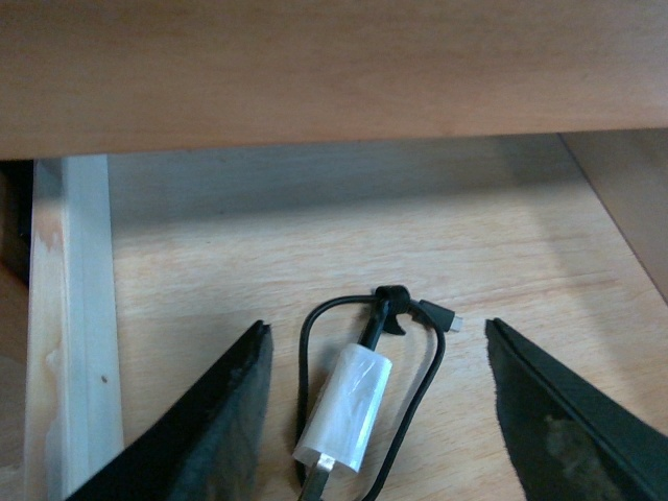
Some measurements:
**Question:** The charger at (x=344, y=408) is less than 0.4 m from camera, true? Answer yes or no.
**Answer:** Yes

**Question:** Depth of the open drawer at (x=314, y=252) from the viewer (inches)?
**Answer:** 9.9 in

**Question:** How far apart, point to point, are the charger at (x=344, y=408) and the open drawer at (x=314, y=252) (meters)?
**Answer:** 0.104 m

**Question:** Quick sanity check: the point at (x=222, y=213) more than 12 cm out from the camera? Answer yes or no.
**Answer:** Yes

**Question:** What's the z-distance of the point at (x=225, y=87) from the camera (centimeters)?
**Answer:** 10.4 cm

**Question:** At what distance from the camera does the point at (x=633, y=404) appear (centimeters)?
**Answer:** 24.3 cm

